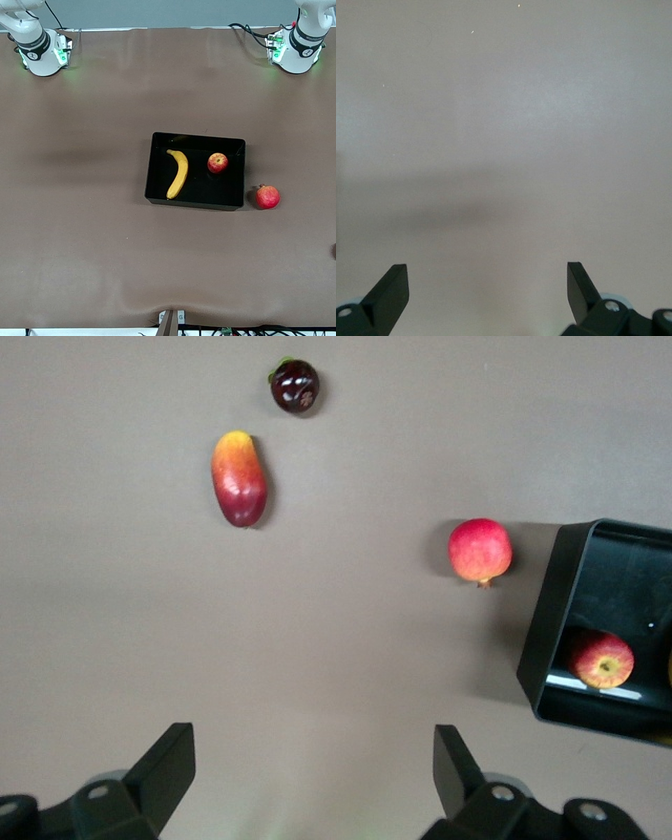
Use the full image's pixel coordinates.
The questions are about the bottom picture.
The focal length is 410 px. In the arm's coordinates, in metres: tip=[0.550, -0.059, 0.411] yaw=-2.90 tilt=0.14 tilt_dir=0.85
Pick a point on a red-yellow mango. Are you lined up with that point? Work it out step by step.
Red-yellow mango: at (239, 476)
Spot straight below the gripper: (365, 587)
Error right in the image ≈ -0.151 m
Error up in the image ≈ 0.149 m
Image right, in the arm's axes = (cos(yaw), sin(yaw)) = (cos(-2.90), sin(-2.90)) = (-0.971, -0.239)
Image up, in the arm's axes = (-sin(yaw), cos(yaw)) = (0.239, -0.971)
Move = error right × image right + error up × image up = -0.151 × (-0.971, -0.239) + 0.149 × (0.239, -0.971) = (0.182, -0.109) m
Goal = tip + move = (0.550, -0.059) + (0.182, -0.109) = (0.732, -0.168) m
Distance to move = √(0.182² + (-0.109)²) = 0.212 m
Lined up (within 0.02 m)? 0.212 ≥ 0.02, so no
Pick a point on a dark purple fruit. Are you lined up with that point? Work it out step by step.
Dark purple fruit: at (295, 385)
Spot straight below the gripper: (365, 587)
Error right in the image ≈ -0.077 m
Error up in the image ≈ 0.253 m
Image right, in the arm's axes = (cos(yaw), sin(yaw)) = (cos(-2.90), sin(-2.90)) = (-0.971, -0.239)
Image up, in the arm's axes = (-sin(yaw), cos(yaw)) = (0.239, -0.971)
Move = error right × image right + error up × image up = -0.077 × (-0.971, -0.239) + 0.253 × (0.239, -0.971) = (0.135, -0.227) m
Goal = tip + move = (0.550, -0.059) + (0.135, -0.227) = (0.685, -0.286) m
Distance to move = √(0.135² + (-0.227)²) = 0.264 m
Lined up (within 0.02 m)? 0.264 ≥ 0.02, so no
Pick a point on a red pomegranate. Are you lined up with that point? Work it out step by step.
Red pomegranate: at (480, 550)
Spot straight below the gripper: (365, 587)
Error right in the image ≈ 0.140 m
Error up in the image ≈ 0.054 m
Image right, in the arm's axes = (cos(yaw), sin(yaw)) = (cos(-2.90), sin(-2.90)) = (-0.971, -0.239)
Image up, in the arm's axes = (-sin(yaw), cos(yaw)) = (0.239, -0.971)
Move = error right × image right + error up × image up = 0.140 × (-0.971, -0.239) + 0.054 × (0.239, -0.971) = (-0.123, -0.086) m
Goal = tip + move = (0.550, -0.059) + (-0.123, -0.086) = (0.427, -0.145) m
Distance to move = √((-0.123)² + (-0.086)²) = 0.150 m
Lined up (within 0.02 m)? 0.150 ≥ 0.02, so no
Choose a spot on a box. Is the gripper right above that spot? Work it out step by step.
Box: at (553, 611)
Spot straight below the gripper: (365, 587)
Error right in the image ≈ 0.230 m
Error up in the image ≈ -0.020 m
Image right, in the arm's axes = (cos(yaw), sin(yaw)) = (cos(-2.90), sin(-2.90)) = (-0.971, -0.239)
Image up, in the arm's axes = (-sin(yaw), cos(yaw)) = (0.239, -0.971)
Move = error right × image right + error up × image up = 0.230 × (-0.971, -0.239) + (-0.020) × (0.239, -0.971) = (-0.228, -0.036) m
Goal = tip + move = (0.550, -0.059) + (-0.228, -0.036) = (0.322, -0.095) m
Distance to move = √((-0.228)² + (-0.036)²) = 0.231 m
Lined up (within 0.02 m)? 0.231 ≥ 0.02, so no
